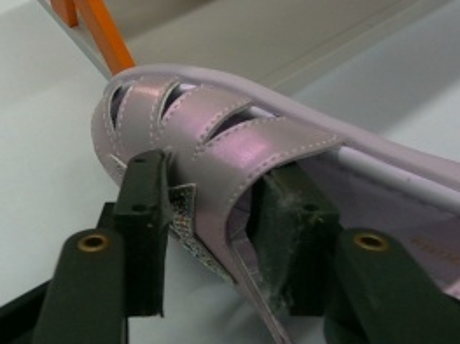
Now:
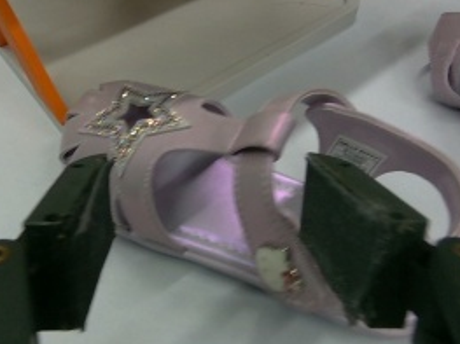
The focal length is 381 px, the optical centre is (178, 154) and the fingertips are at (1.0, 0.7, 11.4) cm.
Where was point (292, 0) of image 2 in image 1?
out of view
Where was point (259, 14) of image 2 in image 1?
out of view
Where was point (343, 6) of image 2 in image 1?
out of view
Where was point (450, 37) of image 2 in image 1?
out of view
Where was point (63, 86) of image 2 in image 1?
[140, 64]
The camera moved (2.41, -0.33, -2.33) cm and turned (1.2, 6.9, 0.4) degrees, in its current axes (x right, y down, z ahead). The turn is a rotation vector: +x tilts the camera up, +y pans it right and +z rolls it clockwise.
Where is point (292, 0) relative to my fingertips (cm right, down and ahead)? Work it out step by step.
In image 1: out of view, so can't triangulate
Depth ≈ 30.5 cm
Right of the camera = (x - centre x) · depth / focal length = (292 - 178) · 30.5 / 381 = 9.1 cm
Down from the camera = (y - centre y) · depth / focal length = (0 - 154) · 30.5 / 381 = -12.3 cm
From the fingertips = (right, down, depth) - fingertips = (9.1, -12.3, 30.5) - (1.0, 0.7, 11.4) = (8.1, -13.0, 19.1) cm
Between the fingers? no
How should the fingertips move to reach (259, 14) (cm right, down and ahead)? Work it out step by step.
In image 1: out of view, so can't triangulate
Depth ≈ 29.6 cm
Right of the camera = (x - centre x) · depth / focal length = (259 - 178) · 29.6 / 381 = 6.3 cm
Down from the camera = (y - centre y) · depth / focal length = (14 - 154) · 29.6 / 381 = -10.9 cm
From the fingertips = (right, down, depth) - fingertips = (6.3, -10.9, 29.6) - (1.0, 0.7, 11.4) = (5.3, -11.6, 18.2) cm
Between the fingers? no
